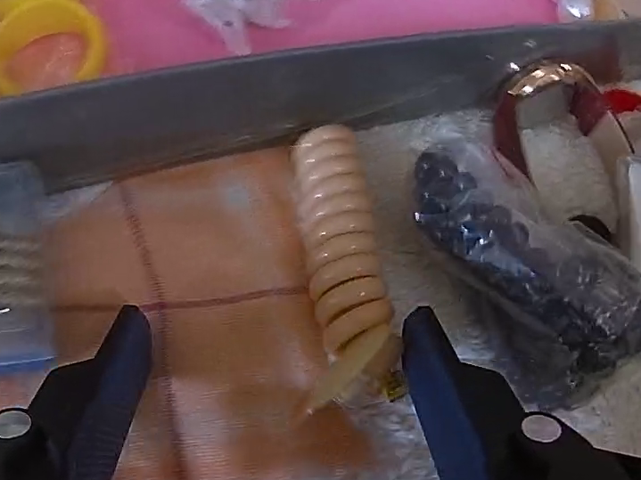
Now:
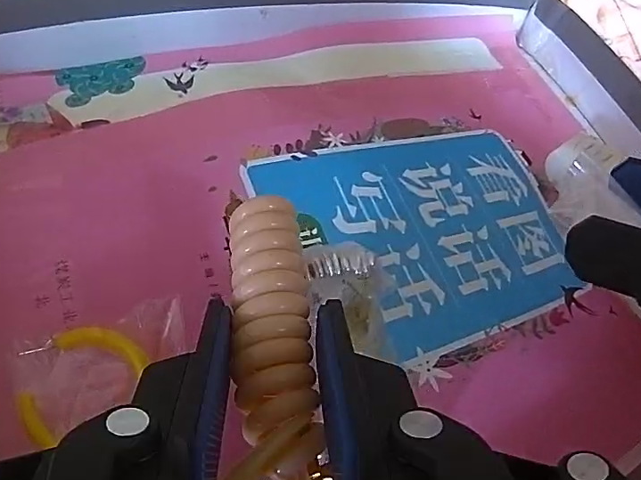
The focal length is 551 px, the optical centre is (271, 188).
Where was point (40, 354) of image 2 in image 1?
out of view
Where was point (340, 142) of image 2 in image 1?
out of view
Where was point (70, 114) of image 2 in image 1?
out of view
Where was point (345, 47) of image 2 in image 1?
out of view
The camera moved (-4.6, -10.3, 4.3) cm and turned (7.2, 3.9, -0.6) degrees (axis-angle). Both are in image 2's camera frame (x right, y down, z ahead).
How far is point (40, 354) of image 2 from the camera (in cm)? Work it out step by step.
Match in image 1: out of view, so can't triangulate
Depth ≈ 13.2 cm
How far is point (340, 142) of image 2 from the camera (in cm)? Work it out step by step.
Match in image 1: out of view, so can't triangulate
Depth ≈ 20.7 cm
